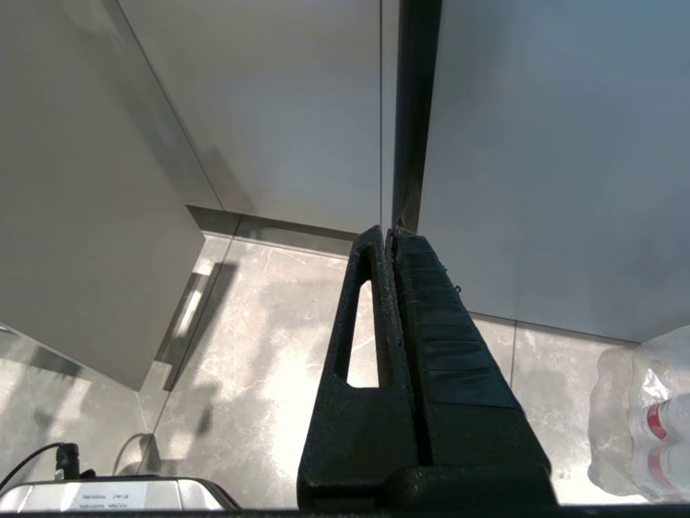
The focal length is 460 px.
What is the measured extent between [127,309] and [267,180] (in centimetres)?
29.8

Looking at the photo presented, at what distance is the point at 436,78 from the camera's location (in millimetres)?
439

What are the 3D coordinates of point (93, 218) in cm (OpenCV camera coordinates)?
(-32.7, -5.3, 59.9)

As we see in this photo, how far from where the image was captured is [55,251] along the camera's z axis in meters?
0.551

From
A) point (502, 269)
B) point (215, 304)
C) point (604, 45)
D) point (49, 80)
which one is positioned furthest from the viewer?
point (215, 304)

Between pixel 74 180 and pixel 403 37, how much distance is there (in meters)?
0.423

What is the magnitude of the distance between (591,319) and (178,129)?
2.447 feet

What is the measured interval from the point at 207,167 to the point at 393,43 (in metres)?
0.410

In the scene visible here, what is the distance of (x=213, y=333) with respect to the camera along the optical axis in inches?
34.80

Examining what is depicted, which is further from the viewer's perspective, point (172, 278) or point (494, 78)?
point (172, 278)

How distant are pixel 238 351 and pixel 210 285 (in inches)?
5.95

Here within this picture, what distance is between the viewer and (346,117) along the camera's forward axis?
61.6 centimetres

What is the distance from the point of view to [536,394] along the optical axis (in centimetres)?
81.1

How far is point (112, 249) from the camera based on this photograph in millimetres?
645

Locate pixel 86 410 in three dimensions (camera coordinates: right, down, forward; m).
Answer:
(-0.470, 0.275, 0.836)

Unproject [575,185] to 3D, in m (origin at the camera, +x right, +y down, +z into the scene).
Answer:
(0.258, -0.083, 0.512)

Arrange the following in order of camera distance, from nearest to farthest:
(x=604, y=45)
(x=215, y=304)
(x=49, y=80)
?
(x=604, y=45) → (x=49, y=80) → (x=215, y=304)

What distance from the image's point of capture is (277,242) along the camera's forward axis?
0.960m

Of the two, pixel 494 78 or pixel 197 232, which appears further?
pixel 197 232

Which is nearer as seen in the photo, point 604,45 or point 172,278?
point 604,45

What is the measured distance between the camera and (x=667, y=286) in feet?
2.088

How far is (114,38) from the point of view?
0.589 m

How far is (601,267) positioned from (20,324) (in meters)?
0.741
